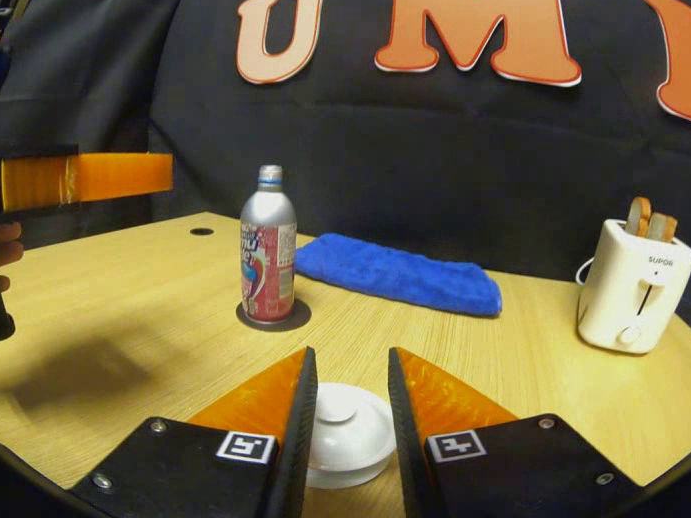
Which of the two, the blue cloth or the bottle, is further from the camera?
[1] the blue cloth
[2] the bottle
1
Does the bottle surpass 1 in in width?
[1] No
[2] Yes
2
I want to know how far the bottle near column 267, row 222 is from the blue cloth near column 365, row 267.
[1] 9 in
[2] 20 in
1
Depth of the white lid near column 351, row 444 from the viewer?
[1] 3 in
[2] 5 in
2
